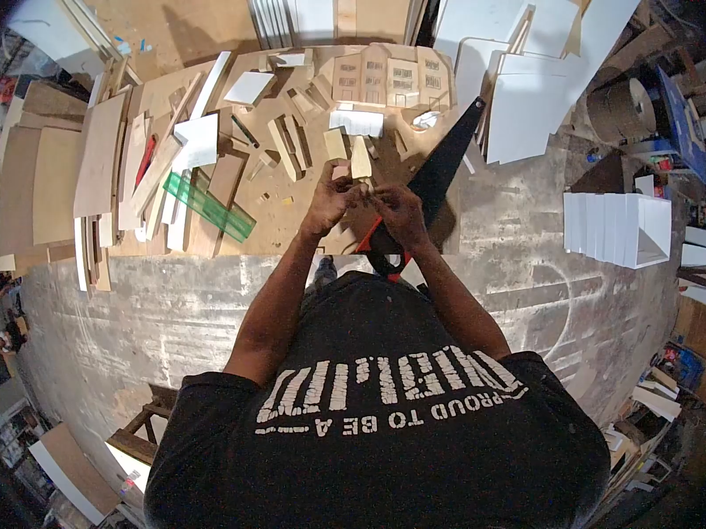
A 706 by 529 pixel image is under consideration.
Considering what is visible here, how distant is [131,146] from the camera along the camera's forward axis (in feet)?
1.712

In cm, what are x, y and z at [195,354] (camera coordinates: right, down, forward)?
(-109.9, 63.6, 158.8)

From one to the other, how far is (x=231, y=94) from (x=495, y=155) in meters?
1.357

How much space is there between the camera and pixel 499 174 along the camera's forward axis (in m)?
1.361

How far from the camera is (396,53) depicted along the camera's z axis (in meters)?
0.518

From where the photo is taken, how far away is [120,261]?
4.963 feet

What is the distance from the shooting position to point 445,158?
0.578 metres

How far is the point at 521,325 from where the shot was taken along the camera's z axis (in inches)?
61.20

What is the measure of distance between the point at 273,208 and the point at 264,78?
30.9cm

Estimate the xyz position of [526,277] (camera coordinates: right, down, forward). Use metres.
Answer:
(1.118, 0.088, 1.497)

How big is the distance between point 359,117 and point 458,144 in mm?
246

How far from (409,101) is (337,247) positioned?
382mm

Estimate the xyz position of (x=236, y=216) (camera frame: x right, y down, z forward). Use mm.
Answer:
(-274, -111, 589)

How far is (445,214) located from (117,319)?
2474mm

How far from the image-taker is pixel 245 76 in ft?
1.638

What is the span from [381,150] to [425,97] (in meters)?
0.173

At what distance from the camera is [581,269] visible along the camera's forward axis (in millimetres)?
1561

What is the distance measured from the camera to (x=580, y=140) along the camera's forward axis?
4.221 ft
